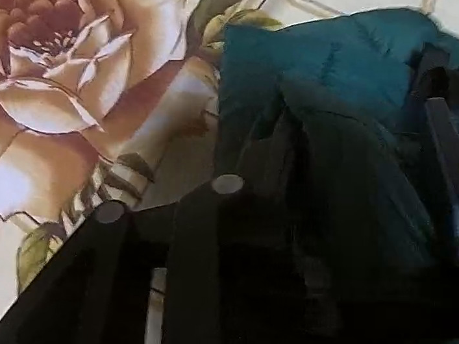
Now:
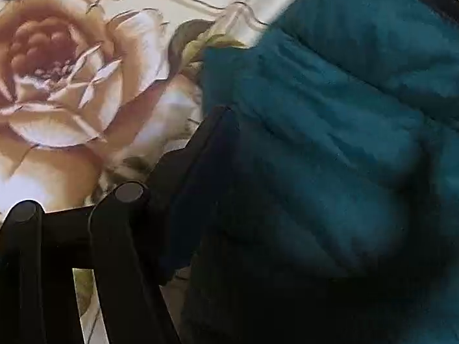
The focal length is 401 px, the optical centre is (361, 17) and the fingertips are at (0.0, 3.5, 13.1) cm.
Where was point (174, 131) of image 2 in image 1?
[184, 124]
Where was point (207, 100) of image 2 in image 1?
[228, 90]
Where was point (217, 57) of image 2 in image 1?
[242, 38]
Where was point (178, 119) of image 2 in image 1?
[190, 110]
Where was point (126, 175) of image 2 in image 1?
[121, 175]
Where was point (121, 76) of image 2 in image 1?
[129, 53]
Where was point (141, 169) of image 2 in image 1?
[137, 168]
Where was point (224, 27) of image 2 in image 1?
[257, 1]
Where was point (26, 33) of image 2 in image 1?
out of view
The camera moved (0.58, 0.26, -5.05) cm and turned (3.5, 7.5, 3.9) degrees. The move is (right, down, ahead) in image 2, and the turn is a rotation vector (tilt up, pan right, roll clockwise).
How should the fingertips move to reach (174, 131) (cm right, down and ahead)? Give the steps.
Same point in image 1: (184, 124)
Lens distortion: too large to triangulate
Depth ≈ 21.3 cm
Right of the camera ≈ -11.2 cm
Down from the camera ≈ 6.8 cm
From the fingertips = (right, down, depth) - fingertips = (-11.2, 6.8, 21.3) - (0.0, 3.5, 13.1) = (-11.2, 3.3, 8.2) cm
Between the fingers? no
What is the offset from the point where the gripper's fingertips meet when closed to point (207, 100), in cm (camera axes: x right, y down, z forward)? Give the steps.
Same point in image 1: (228, 90)
Lens distortion: too large to triangulate
Depth ≈ 20.6 cm
Right of the camera ≈ -8.5 cm
Down from the camera ≈ 4.5 cm
From the fingertips = (right, down, depth) - fingertips = (-8.5, 4.5, 20.6) - (0.0, 3.5, 13.1) = (-8.5, 1.0, 7.5) cm
Between the fingers? no
